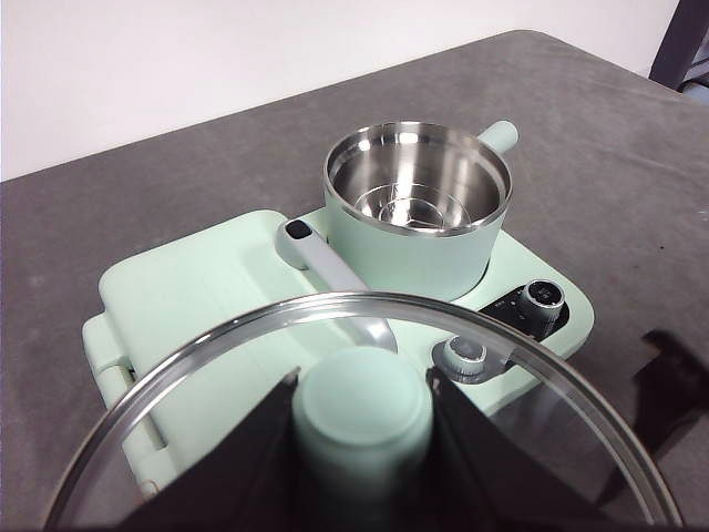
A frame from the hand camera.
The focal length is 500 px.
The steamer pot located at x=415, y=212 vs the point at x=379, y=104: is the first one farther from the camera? No.
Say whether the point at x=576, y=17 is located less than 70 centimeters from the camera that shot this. No.
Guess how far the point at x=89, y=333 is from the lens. Roughly 37.6 centimeters.
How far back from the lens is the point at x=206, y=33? About 66.4 centimeters.
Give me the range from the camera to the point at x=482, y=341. I'd say 16.2 centimeters.
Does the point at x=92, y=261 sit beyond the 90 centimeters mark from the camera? No.
